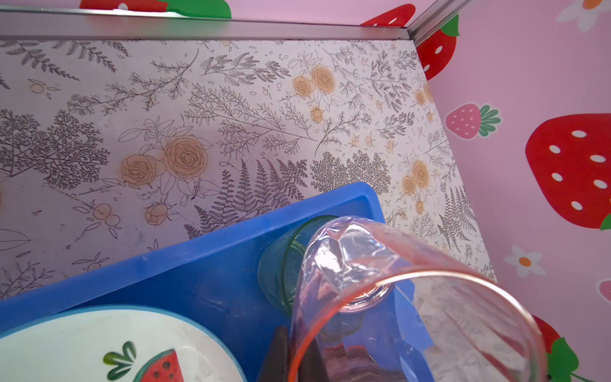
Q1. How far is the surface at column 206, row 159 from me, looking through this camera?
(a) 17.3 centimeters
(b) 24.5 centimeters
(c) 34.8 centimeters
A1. b

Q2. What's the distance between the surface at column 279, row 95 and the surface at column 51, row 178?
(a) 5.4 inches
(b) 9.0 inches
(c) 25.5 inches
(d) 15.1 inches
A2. b

